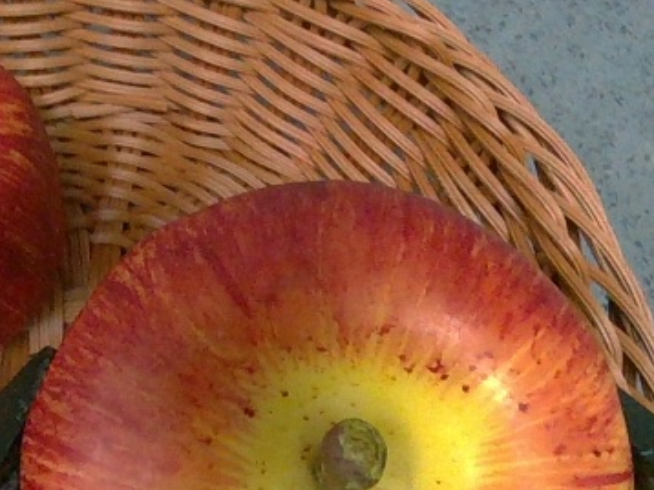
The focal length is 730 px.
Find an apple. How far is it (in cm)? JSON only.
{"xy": [327, 417], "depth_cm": 7.0}
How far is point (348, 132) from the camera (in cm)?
18.8
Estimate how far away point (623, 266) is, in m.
0.150
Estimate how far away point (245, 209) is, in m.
0.075
